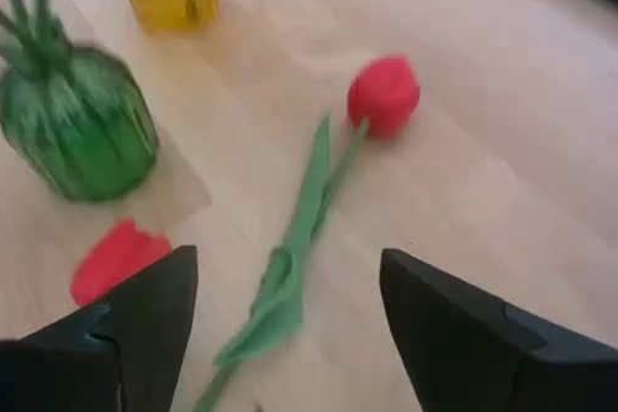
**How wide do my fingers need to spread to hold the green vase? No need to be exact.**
Approximately 6 centimeters.

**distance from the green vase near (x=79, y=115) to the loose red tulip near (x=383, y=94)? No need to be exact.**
That's roughly 14 centimeters.

